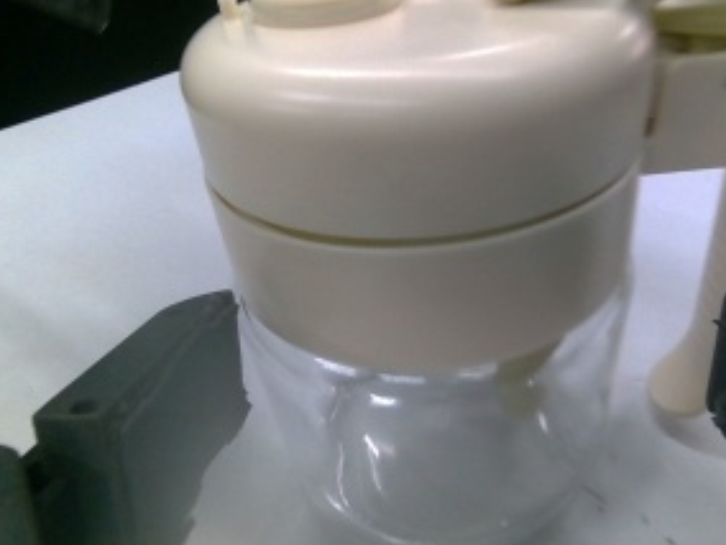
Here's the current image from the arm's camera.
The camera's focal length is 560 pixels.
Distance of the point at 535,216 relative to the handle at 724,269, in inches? Somewhere around 2.7 in.
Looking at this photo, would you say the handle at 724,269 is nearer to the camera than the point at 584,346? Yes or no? Yes.
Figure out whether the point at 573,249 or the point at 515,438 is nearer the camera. The closer one is the point at 573,249.
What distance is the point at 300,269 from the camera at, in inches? It's roughly 3.3 in from the lens.
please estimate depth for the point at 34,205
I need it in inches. The depth is 12.3 in.
